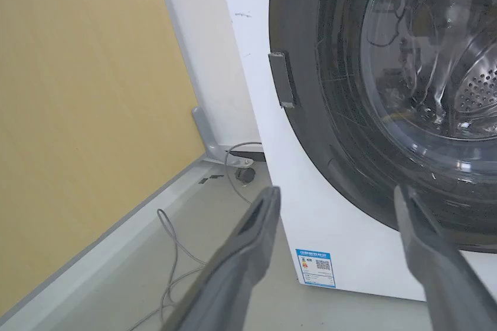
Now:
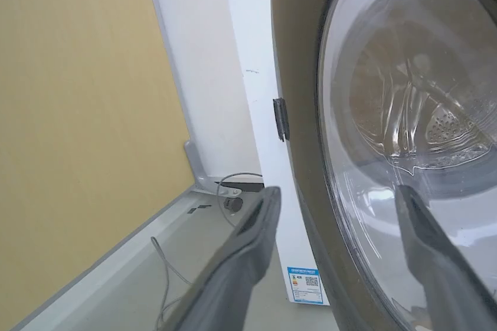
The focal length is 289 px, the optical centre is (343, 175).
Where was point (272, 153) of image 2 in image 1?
[274, 122]
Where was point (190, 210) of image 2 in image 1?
[202, 181]
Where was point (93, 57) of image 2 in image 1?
[83, 14]
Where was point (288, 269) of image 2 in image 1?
[297, 252]
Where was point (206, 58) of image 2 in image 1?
[210, 14]
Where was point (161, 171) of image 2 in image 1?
[168, 140]
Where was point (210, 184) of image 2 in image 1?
[221, 153]
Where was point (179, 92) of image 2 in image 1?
[183, 53]
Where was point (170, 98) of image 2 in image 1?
[174, 60]
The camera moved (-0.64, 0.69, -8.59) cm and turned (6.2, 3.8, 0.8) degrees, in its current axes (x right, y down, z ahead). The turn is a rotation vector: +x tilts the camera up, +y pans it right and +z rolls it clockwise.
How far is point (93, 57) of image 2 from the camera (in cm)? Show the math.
In image 1: (83, 14)
Lens distortion: too large to triangulate
Depth ≈ 72.8 cm
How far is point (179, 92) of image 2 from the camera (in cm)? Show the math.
In image 1: (183, 53)
Lens distortion: small
Corrected for the turn = (183, 53) rotated by (-6.2, -3.8, -0.8) degrees = (162, 87)
Parallax in x = 162 - 179 = -17 px
Pixels from centre = 162 - 343 = -181 px
Depth = (focal length * move right - pixels from centre * move ahead) / parallax = (289 * (-0.64) - (-181) * (-8.59)) / (-17) = (-184.96 - 1554.79) / (-17) = -1739.75 / (-17) = 102.3 cm
